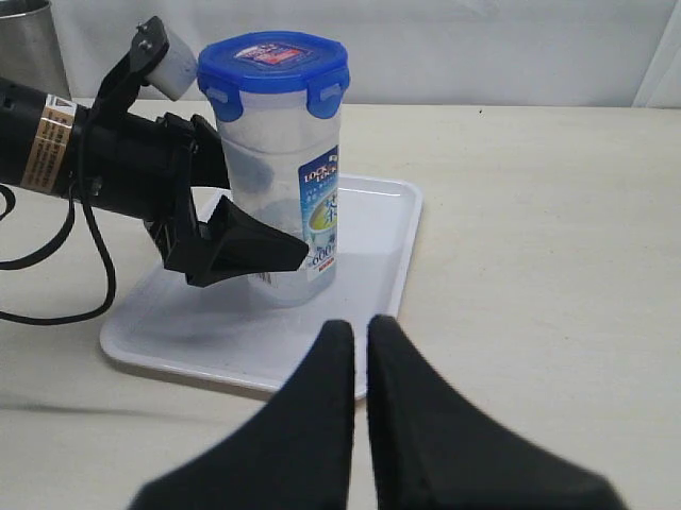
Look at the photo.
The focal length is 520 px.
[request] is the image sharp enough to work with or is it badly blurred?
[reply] It's reasonably sharp, with even, bright lighting.
[request] From where the camera stands, is point (x=226, y=74) or point (x=577, y=24) closer?
[reply] Point (x=226, y=74)
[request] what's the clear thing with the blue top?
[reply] It's a clear plastic container with a blue clip-on lid.
[request] what is distance between point (x=466, y=328) and point (x=577, y=24)
[reply] 0.471 meters
[request] Camera distance of the container seen at (x=283, y=180)?
[reply] 0.307 meters
[request] I'd like to know the distance between point (x=40, y=143) and the container seen at (x=283, y=180).
[reply] 0.126 meters
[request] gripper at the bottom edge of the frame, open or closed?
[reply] Nearly closed, small gap left
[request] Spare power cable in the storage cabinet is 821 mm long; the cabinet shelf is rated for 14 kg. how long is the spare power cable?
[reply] 821 mm
